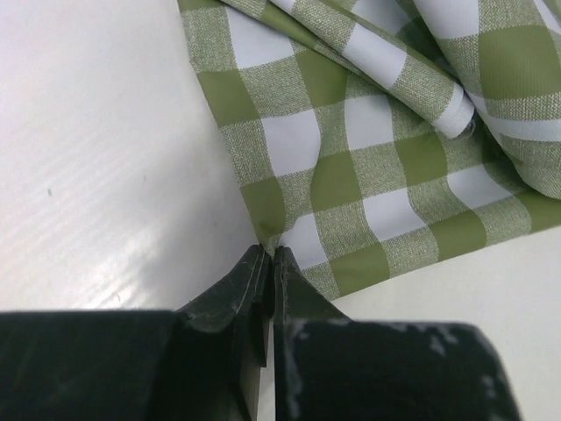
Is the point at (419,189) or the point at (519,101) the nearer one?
The point at (519,101)

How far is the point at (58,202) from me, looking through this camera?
0.127 metres

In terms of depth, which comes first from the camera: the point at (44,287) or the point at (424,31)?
The point at (44,287)

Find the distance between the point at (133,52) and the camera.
0.134 metres

